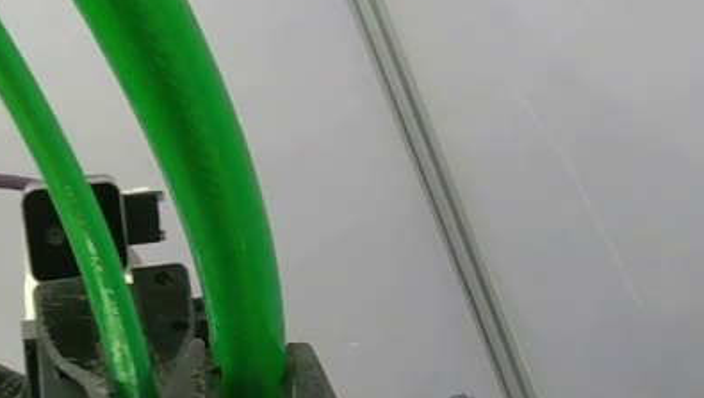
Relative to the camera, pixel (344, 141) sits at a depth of 39 in.
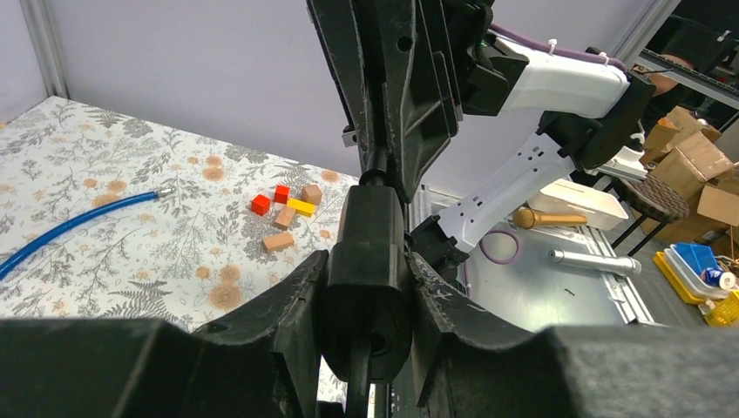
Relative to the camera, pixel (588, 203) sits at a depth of 38 in.
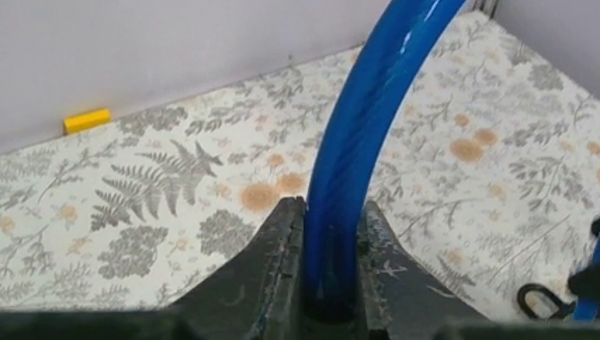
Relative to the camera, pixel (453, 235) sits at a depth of 25 in.
